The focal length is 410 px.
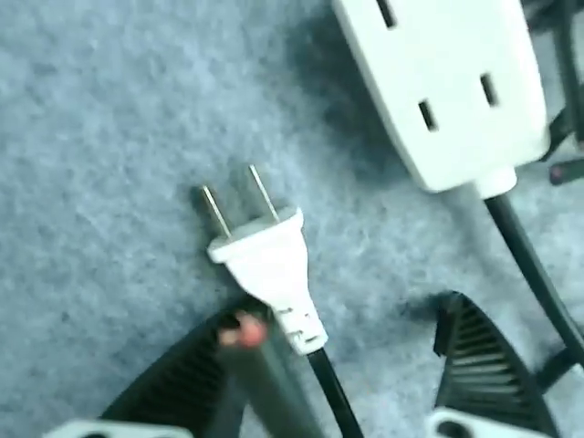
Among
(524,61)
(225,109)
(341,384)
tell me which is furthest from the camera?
(341,384)

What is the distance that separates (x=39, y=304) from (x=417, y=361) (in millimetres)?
106

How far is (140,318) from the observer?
11.3cm

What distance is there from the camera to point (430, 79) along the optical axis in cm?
7.6

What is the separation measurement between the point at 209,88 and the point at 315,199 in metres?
0.036

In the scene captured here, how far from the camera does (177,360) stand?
3.59 inches

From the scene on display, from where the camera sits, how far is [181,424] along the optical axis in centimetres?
7.7

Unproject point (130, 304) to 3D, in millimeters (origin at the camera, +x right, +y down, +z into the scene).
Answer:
(-46, 23, 111)

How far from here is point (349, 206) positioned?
0.105m

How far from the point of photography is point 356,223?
107mm

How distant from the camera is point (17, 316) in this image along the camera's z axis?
110 millimetres

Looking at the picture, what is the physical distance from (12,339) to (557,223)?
0.151 meters

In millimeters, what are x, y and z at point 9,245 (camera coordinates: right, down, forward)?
(-73, 7, 104)

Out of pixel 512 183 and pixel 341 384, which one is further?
pixel 341 384

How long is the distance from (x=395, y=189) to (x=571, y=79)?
0.042m

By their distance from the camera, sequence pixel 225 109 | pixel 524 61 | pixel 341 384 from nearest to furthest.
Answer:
pixel 524 61
pixel 225 109
pixel 341 384

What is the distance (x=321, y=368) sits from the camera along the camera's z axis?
10.9 cm

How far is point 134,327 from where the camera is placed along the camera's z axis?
11.3 cm

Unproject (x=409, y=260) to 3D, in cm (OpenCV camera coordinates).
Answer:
(2.9, 1.1, 11.1)

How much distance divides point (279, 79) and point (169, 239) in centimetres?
4.8

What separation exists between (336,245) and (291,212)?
0.017 m

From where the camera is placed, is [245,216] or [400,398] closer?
[245,216]

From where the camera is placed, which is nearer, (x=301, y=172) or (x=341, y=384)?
(x=301, y=172)
